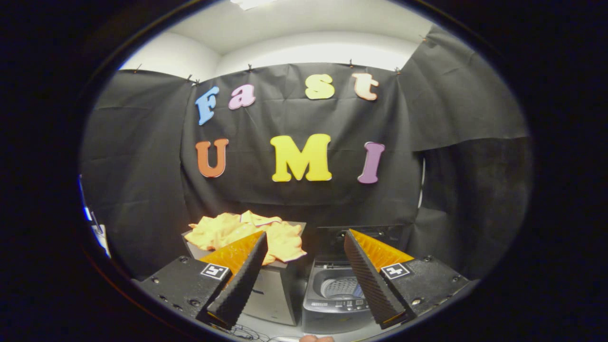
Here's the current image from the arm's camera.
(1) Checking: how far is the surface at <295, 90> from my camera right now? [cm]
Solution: approximately 84.7 cm
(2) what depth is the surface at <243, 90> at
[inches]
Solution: approximately 33.1 in
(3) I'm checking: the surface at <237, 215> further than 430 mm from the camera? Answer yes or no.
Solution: yes
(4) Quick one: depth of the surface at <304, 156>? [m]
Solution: approximately 0.898 m
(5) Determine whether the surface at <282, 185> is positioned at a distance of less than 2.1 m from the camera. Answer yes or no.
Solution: yes
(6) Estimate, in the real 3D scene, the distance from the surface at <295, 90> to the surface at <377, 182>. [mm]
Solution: approximately 858 mm
